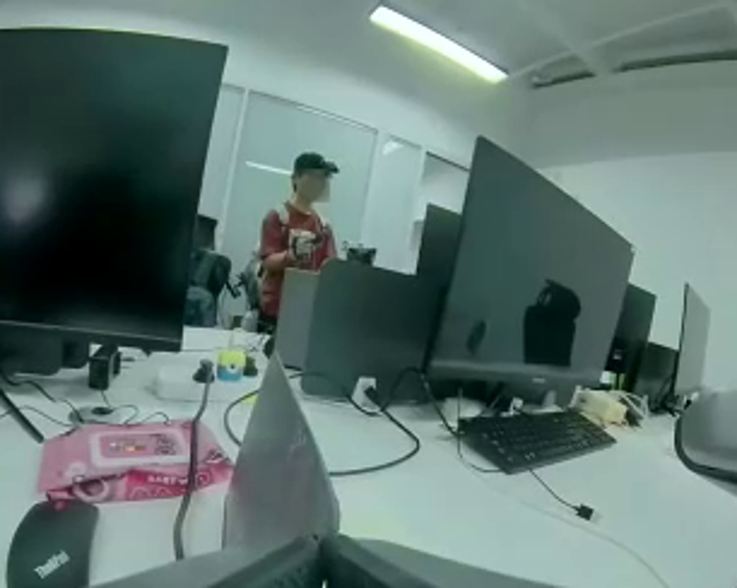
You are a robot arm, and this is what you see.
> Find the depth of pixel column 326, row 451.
Close to 452 mm.
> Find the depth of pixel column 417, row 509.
Close to 354 mm.
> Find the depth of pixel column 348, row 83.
Close to 3466 mm.
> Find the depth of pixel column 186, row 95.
Close to 374 mm.
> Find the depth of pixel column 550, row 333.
Close to 727 mm.
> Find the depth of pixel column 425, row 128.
Close to 3925 mm.
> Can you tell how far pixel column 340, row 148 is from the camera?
Somewhere near 3497 mm.
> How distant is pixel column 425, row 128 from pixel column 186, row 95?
Looks like 3964 mm.
